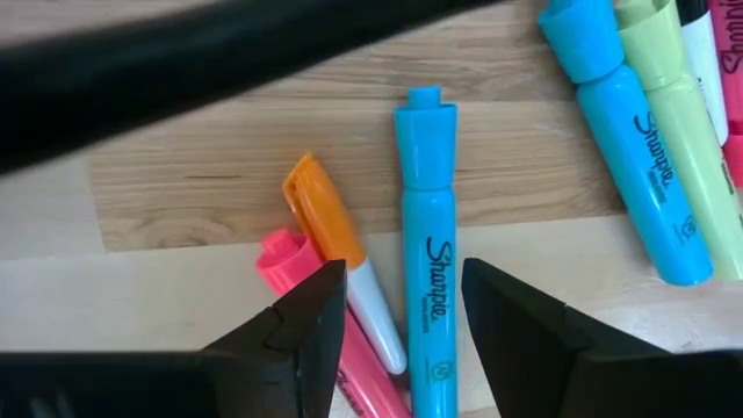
from the fingertips, is the orange-capped marker @ (x=310, y=193) under 2 cm away
Reply YES or NO.
NO.
from the fingertips, is the pink marker @ (x=287, y=262) under 8 cm away
Reply YES or NO.
YES.
